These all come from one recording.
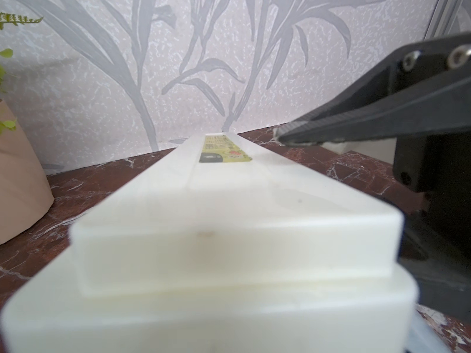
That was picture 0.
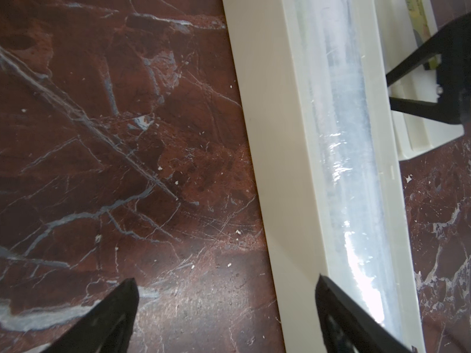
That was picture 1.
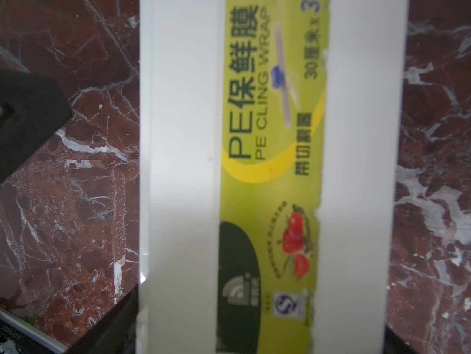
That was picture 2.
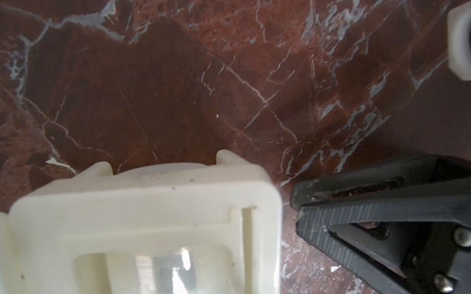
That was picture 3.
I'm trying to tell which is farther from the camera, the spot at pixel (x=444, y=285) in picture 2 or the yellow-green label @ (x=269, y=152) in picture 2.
The spot at pixel (x=444, y=285) in picture 2 is deeper.
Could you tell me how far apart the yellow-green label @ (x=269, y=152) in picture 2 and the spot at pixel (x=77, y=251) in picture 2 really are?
I get 26.1 cm.
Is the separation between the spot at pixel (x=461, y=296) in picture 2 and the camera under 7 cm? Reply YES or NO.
NO
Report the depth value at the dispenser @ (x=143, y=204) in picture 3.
That's 8.1 cm.
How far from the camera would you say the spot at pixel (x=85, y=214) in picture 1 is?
The spot at pixel (x=85, y=214) in picture 1 sits about 12.3 cm away.
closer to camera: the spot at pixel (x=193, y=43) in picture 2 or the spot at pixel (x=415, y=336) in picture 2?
The spot at pixel (x=193, y=43) in picture 2 is nearer the lens.
